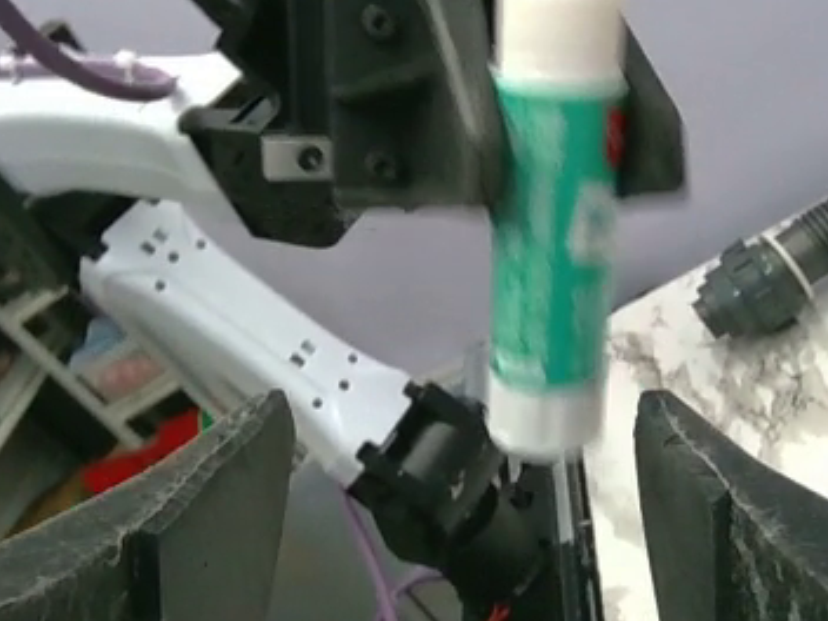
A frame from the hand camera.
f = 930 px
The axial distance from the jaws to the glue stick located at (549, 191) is 1.3 cm.
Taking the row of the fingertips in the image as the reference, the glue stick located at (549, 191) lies above it.
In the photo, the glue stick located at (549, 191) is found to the right of the gripper.
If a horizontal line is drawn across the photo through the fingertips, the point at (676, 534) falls below it.
